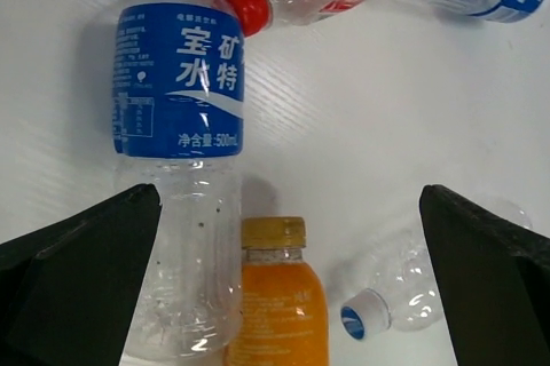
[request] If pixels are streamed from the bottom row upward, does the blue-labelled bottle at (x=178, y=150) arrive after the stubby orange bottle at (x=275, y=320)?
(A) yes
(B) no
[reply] (A) yes
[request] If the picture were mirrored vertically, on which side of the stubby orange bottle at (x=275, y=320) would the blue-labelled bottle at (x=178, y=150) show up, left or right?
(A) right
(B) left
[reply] (B) left
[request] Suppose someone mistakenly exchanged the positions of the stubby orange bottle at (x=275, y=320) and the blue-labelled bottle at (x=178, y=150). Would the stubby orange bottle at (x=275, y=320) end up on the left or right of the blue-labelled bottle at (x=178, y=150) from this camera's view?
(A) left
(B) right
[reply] (A) left
